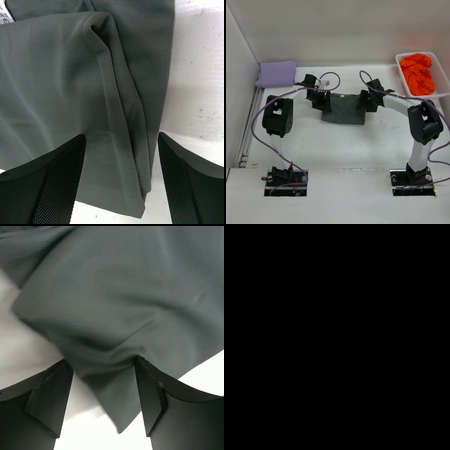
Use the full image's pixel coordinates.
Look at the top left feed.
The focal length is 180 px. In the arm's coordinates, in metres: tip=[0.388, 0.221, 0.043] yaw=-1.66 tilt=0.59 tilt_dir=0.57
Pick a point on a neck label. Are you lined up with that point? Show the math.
Neck label: pixel (0, 11)
Spot straight below the gripper: (121, 137)
Error right in the image ≈ -0.116 m
Error up in the image ≈ 0.097 m
Image right, in the arm's axes = (cos(yaw), sin(yaw)) = (cos(-1.66), sin(-1.66)) = (-0.089, -0.996)
Image up, in the arm's axes = (-sin(yaw), cos(yaw)) = (0.996, -0.089)
Move = error right × image right + error up × image up = -0.116 × (-0.089, -0.996) + 0.097 × (0.996, -0.089) = (0.107, 0.107) m
Goal = tip + move = (0.388, 0.221) + (0.107, 0.107) = (0.495, 0.328) m
Distance to move = √(0.107² + 0.107²) = 0.151 m
Lined up (within 0.02 m)? 0.151 ≥ 0.02, so no
